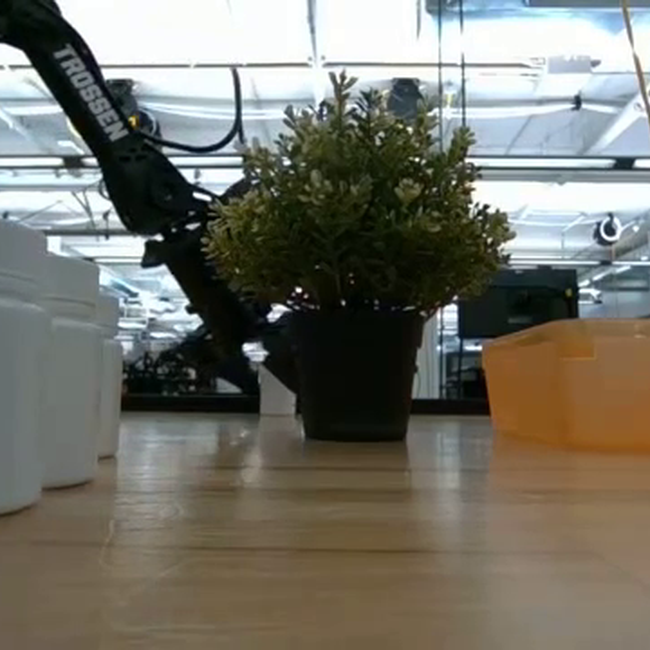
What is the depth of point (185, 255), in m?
0.577
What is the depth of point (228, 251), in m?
0.629
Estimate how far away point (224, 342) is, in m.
0.620
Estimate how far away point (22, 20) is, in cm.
50.3
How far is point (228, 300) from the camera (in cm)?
60.2
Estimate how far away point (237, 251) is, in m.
0.640
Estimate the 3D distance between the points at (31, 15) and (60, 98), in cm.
6.9
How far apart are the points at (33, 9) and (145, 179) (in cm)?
16.5
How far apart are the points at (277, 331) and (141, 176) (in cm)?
19.2
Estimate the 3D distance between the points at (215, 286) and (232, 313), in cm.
3.2
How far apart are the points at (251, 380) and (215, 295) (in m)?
0.140
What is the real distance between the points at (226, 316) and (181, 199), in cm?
12.4
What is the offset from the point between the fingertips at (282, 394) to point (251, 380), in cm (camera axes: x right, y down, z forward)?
-3.8, -1.5, 1.7
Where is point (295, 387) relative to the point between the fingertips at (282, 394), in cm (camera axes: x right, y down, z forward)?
1.8, -1.3, -4.6
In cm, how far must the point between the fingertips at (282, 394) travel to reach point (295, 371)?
6.1
